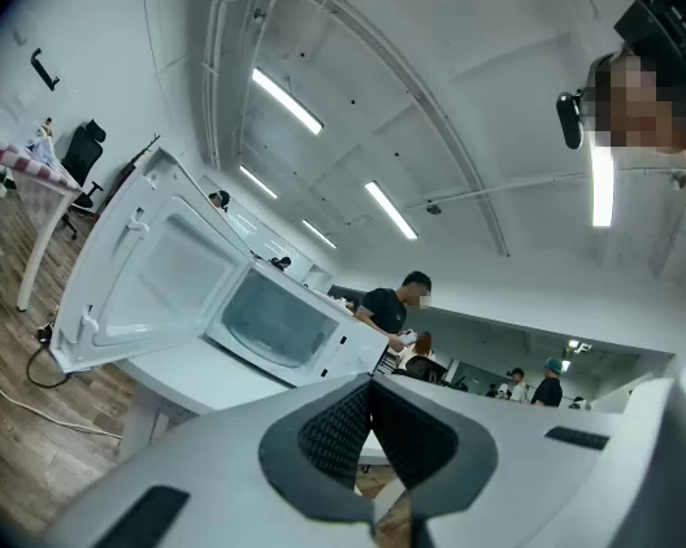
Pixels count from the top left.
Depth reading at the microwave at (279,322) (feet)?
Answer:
2.3
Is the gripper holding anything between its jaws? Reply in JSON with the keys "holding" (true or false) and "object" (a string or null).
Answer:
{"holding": false, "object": null}
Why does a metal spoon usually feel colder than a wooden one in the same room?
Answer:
Metal conducts heat away from your hand faster than wood does, so it feels colder even at the same temperature.
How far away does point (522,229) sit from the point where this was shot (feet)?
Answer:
7.2
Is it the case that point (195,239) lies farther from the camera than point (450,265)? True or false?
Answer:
false
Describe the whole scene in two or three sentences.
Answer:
A wide-angle, tilted view shows a bright white room with long ceiling lights and a wood-look floor. A white microwave with its door wide open sits on a white table in front of a pale gripper with dark, textured jaws. Several people are in the room, including one in a dark T-shirt beyond the microwave.
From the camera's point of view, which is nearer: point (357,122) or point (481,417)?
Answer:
point (481,417)
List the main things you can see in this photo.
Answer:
There is a white microwave with an open door, a white table, a black office chair, a checked tablecloth, ceiling lights, several people and a gripper.
